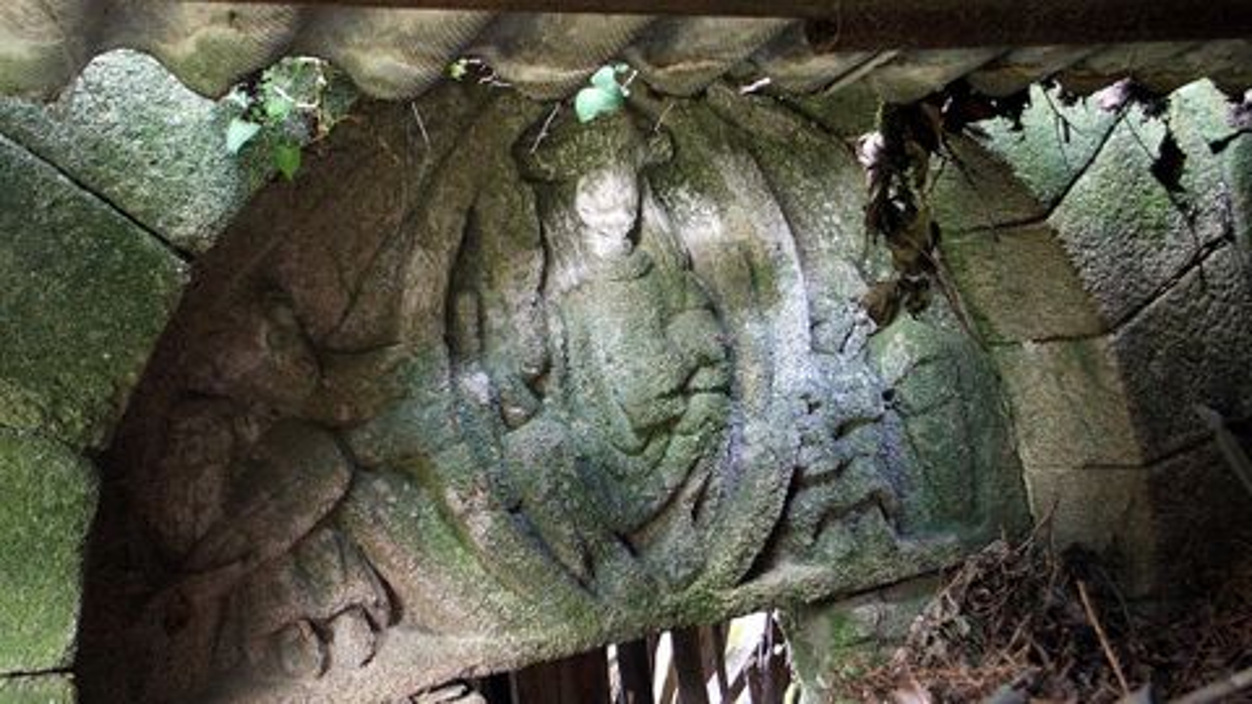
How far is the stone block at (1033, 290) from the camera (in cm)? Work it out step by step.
Endpoints: (943, 243), (1103, 329)
Actual span: about 33.3 cm
Span in the image = sqrt((1103 - 943)^2 + (329 - 243)^2) = 182 px
Focal length: about 1260 px
Depth = focal length * actual span / span in the image = 1260 * 33.3 / 182 = 230.5 cm
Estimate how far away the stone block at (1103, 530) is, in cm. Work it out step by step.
Endpoints: (1034, 520), (1154, 520)
Actual span: about 22.7 cm
Span in the image = 1154 - 1034 = 120 px
Depth = focal length * actual span / span in the image = 1260 * 22.7 / 120 = 238.3 cm
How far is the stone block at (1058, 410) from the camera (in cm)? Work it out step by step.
Endpoints: (995, 348), (1140, 461)
Actual span: about 34.8 cm
Span in the image = sqrt((1140 - 995)^2 + (461 - 348)^2) = 184 px
Depth = focal length * actual span / span in the image = 1260 * 34.8 / 184 = 238.3 cm
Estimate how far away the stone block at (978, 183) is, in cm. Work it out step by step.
Endpoints: (928, 203), (1041, 204)
Actual span: about 19.8 cm
Span in the image = sqrt((1041 - 928)^2 + (204 - 203)^2) = 113 px
Depth = focal length * actual span / span in the image = 1260 * 19.8 / 113 = 220.8 cm
